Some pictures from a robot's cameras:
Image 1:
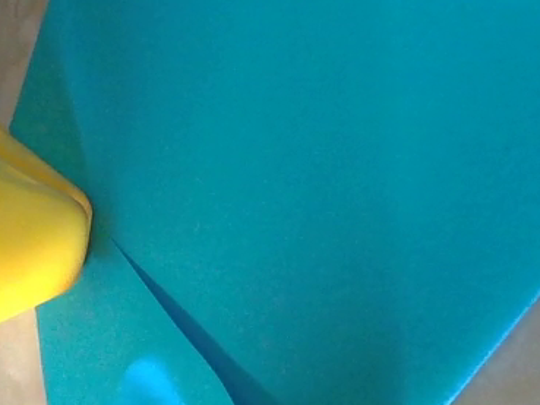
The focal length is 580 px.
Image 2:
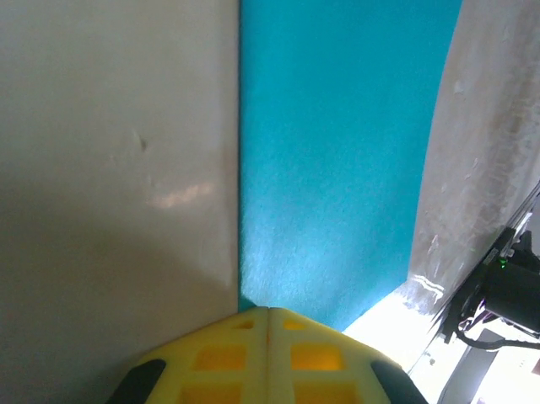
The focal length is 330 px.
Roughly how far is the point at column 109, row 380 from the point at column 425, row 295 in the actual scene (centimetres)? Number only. 22.5
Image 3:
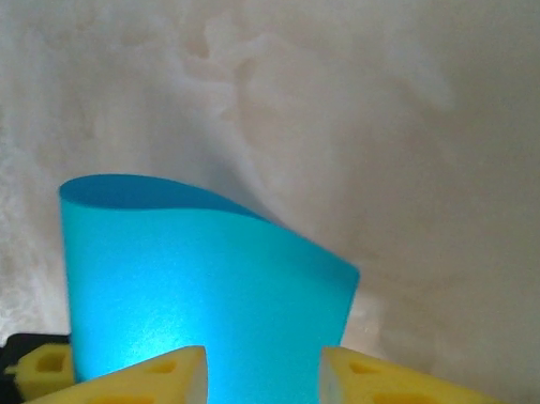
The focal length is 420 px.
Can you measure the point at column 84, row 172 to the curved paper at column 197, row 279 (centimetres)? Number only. 11.5
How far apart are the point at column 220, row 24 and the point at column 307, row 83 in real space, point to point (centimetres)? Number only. 3.4
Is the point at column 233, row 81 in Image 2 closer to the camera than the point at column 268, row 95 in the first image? yep
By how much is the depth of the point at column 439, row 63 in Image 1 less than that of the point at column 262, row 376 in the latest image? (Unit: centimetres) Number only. 3.9
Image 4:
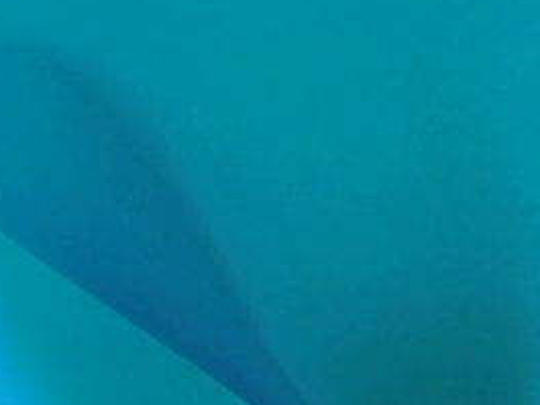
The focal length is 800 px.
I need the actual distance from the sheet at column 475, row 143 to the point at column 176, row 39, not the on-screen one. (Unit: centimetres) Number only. 4.1
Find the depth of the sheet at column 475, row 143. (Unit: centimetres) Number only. 7.9
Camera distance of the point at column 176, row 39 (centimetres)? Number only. 10.1
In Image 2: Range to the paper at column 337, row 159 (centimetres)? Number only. 9.3
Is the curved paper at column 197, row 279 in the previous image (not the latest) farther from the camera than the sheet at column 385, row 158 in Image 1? yep
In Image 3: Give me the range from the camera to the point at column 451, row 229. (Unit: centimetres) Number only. 8.0
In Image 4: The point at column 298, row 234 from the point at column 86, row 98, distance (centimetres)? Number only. 3.9
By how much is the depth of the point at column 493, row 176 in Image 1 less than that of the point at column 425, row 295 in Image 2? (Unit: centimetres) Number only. 16.1
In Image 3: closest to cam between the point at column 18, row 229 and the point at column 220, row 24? point at column 220, row 24
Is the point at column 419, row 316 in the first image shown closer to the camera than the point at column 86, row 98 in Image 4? yep
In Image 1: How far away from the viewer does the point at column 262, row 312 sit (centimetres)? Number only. 8.8
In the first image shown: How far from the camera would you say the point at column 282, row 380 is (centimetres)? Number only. 8.7
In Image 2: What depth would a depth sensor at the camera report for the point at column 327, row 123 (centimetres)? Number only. 8.4
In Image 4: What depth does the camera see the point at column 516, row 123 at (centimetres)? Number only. 7.6
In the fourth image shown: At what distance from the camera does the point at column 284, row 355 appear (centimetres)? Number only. 9.3
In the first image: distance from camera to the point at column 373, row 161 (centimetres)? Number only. 8.0
